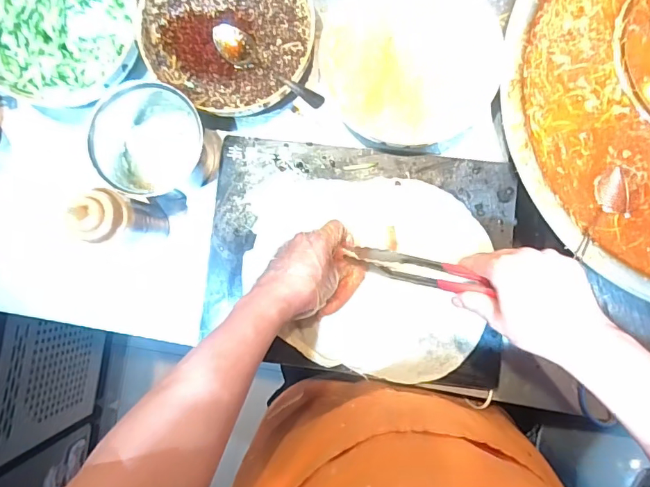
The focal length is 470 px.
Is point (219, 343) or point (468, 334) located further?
point (468, 334)

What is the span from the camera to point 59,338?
1.051 m

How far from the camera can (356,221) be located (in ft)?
2.014

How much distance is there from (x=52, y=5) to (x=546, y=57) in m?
0.670

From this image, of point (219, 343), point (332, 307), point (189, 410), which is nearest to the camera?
point (189, 410)

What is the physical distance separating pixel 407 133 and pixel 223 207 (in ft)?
0.858

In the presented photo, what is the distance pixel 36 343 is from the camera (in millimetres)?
974

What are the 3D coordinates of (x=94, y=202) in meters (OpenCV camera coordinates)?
(-0.244, -0.043, 0.497)

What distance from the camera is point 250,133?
66.8cm

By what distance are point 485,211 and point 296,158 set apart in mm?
260

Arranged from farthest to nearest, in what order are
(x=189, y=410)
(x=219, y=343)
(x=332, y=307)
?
(x=332, y=307) → (x=219, y=343) → (x=189, y=410)

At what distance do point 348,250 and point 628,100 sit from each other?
16.17 inches

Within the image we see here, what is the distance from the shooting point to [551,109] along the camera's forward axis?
24.01 inches

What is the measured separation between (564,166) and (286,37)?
399 mm

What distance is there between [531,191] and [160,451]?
1.647 feet

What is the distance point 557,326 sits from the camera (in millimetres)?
389

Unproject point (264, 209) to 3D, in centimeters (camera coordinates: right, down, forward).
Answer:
(-8.1, -4.6, 63.5)

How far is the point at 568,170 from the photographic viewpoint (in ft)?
1.991

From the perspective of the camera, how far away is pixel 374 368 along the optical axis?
0.609 meters

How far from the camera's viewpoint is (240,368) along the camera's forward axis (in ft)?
1.409

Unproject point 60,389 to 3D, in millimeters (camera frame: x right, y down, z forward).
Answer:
(-611, 337, 1086)

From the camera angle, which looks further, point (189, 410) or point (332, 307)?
point (332, 307)
